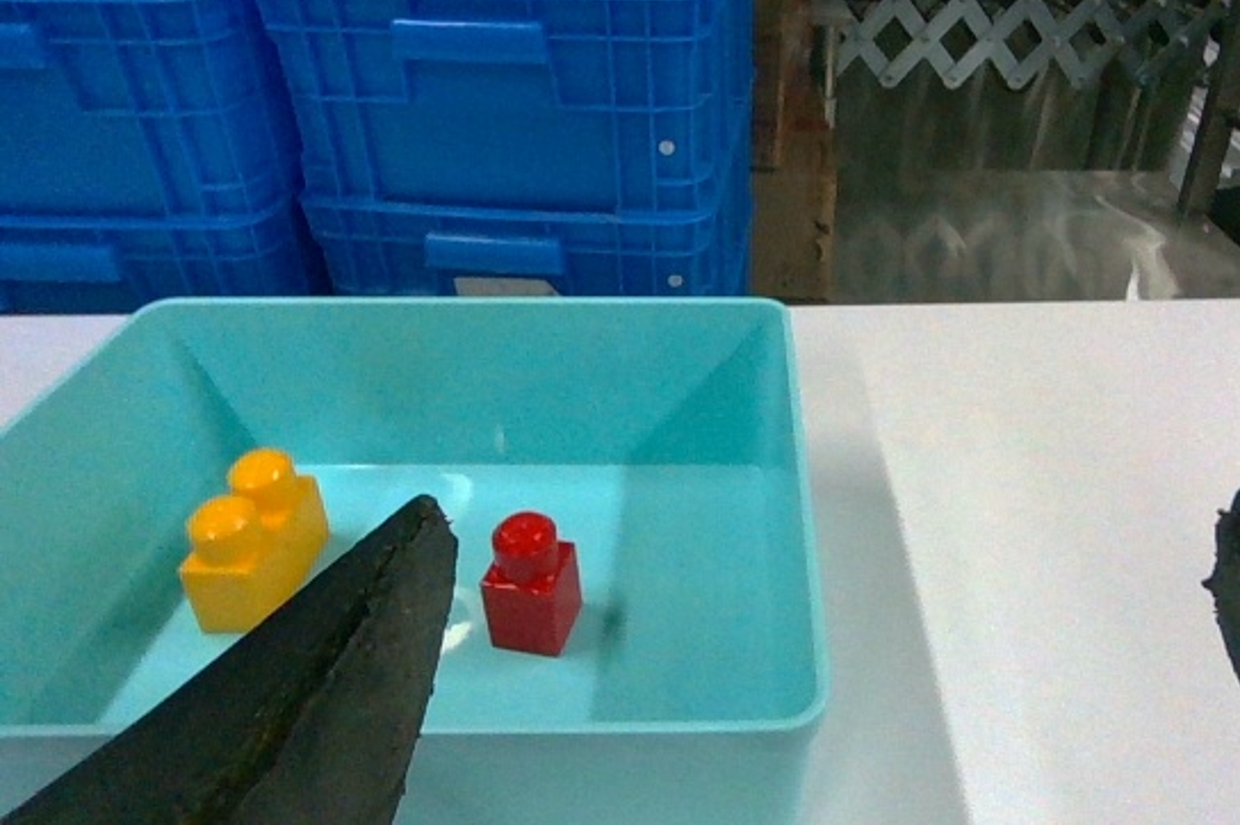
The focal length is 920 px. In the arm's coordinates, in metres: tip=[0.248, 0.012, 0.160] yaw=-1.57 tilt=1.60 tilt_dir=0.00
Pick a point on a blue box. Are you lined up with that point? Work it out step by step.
Blue box: pixel (634, 420)
Spot straight below the gripper: below the picture
Error right in the picture ≈ -0.064 m
Error up in the picture ≈ 0.310 m
Picture right, in the arm's axes = (cos(yaw), sin(yaw)) = (cos(-1.57), sin(-1.57)) = (0.001, -1.000)
Picture up, in the arm's axes = (-sin(yaw), cos(yaw)) = (1.000, 0.001)
Move = error right × picture right + error up × picture up = -0.064 × (0.001, -1.000) + 0.310 × (1.000, 0.001) = (0.310, 0.064) m
New position = tip + move = (0.248, 0.012) + (0.310, 0.064) = (0.558, 0.076) m
Distance to move = √(0.310² + 0.064²) = 0.317 m
Lined up (within 0.02 m)? 0.317 ≥ 0.02, so no
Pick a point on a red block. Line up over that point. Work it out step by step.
Red block: pixel (529, 586)
Spot straight below the gripper: below the picture
Error right in the picture ≈ -0.092 m
Error up in the picture ≈ 0.187 m
Picture right, in the arm's axes = (cos(yaw), sin(yaw)) = (cos(-1.57), sin(-1.57)) = (0.001, -1.000)
Picture up, in the arm's axes = (-sin(yaw), cos(yaw)) = (1.000, 0.001)
Move = error right × picture right + error up × picture up = -0.092 × (0.001, -1.000) + 0.187 × (1.000, 0.001) = (0.187, 0.092) m
New position = tip + move = (0.248, 0.012) + (0.187, 0.092) = (0.435, 0.104) m
Distance to move = √(0.187² + 0.092²) = 0.208 m
Lined up before moving (within 0.02 m)? 0.208 ≥ 0.02, so no
